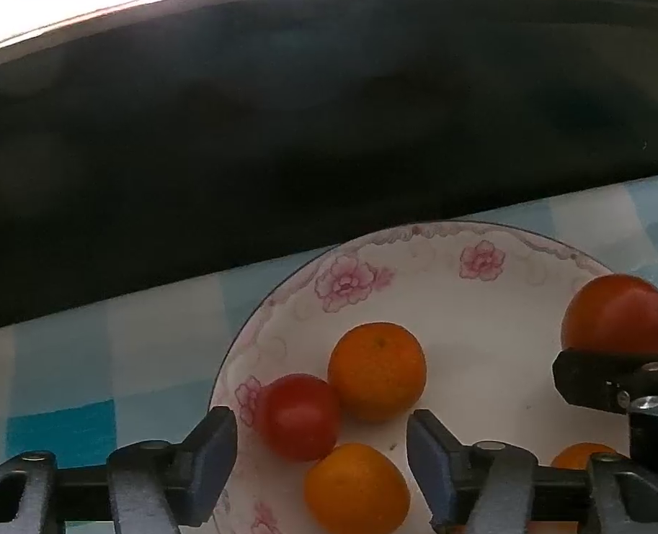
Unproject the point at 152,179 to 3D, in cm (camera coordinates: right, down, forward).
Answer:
(-6.7, -3.4, 19.6)

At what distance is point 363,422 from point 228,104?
12.5 centimetres

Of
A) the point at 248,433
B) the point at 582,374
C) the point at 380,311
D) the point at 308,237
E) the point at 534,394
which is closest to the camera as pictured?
the point at 582,374

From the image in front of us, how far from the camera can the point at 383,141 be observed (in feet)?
0.694

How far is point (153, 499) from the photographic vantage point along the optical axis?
8.1 centimetres

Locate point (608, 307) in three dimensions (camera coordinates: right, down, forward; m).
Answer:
(0.090, 0.012, 0.157)

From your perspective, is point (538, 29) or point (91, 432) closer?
point (538, 29)

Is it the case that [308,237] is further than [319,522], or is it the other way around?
[308,237]

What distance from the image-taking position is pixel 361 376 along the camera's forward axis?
7.11 inches

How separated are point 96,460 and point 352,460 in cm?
11.0

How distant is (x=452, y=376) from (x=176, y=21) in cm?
16.2

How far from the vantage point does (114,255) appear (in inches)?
8.76

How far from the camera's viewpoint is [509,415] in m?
0.193

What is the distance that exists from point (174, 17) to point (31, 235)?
112mm

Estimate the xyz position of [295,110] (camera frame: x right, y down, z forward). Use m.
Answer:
(-0.012, -0.057, 0.189)

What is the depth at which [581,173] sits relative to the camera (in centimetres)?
25.7

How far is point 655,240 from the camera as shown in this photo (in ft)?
0.826

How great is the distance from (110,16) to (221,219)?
0.336ft

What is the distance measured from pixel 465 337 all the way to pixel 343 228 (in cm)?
7.4

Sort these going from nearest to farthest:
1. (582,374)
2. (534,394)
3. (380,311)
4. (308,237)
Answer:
(582,374)
(534,394)
(380,311)
(308,237)

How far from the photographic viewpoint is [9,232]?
195 mm

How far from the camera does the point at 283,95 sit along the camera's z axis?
0.183 metres

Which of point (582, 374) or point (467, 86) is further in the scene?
point (467, 86)
